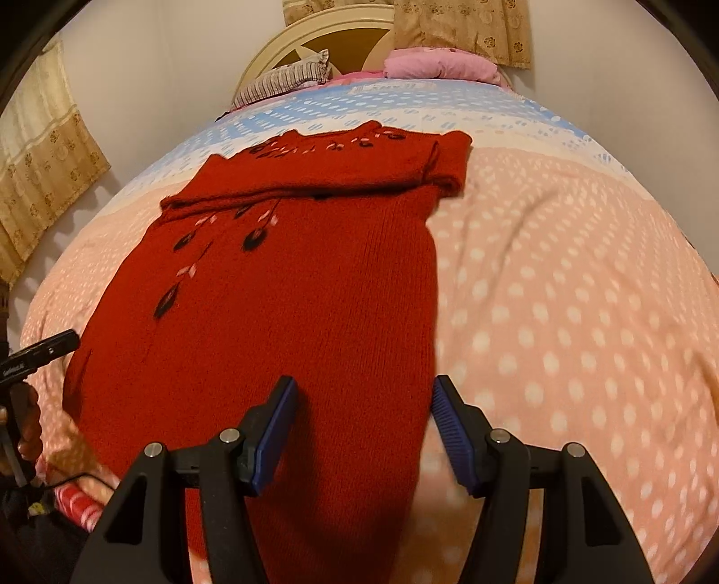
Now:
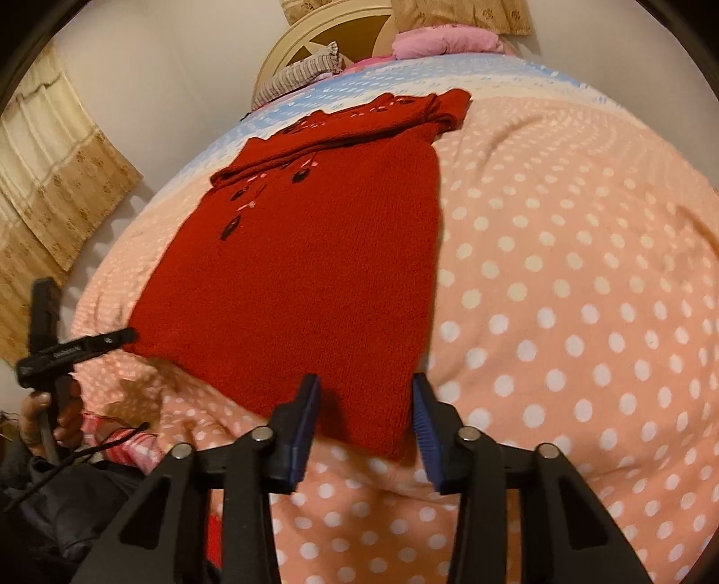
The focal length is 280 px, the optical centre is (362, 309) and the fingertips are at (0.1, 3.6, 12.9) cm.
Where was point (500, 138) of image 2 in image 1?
[514, 224]
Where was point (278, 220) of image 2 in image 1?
[223, 307]
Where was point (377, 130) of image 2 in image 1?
[359, 185]
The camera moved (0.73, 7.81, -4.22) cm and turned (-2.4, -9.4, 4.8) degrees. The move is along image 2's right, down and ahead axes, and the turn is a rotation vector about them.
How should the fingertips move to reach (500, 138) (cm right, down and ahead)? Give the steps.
Same point in image 1: (514, 224)
Lens distortion: too large to triangulate
Estimated depth ≈ 19.4 cm
Right of the camera ≈ 12.5 cm
Down from the camera ≈ -15.6 cm
From the fingertips = (right, down, depth) - fingertips = (12.5, -15.6, 19.4) - (0.1, 3.6, 12.9) = (12.4, -19.2, 6.5) cm
Between the fingers? no
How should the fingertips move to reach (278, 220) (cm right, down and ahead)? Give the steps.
Same point in image 1: (223, 307)
Lens distortion: too large to triangulate
Estimated depth ≈ 21.6 cm
Right of the camera ≈ -7.0 cm
Down from the camera ≈ -7.4 cm
From the fingertips = (right, down, depth) - fingertips = (-7.0, -7.4, 21.6) - (0.1, 3.6, 12.9) = (-7.1, -11.0, 8.7) cm
Between the fingers? no
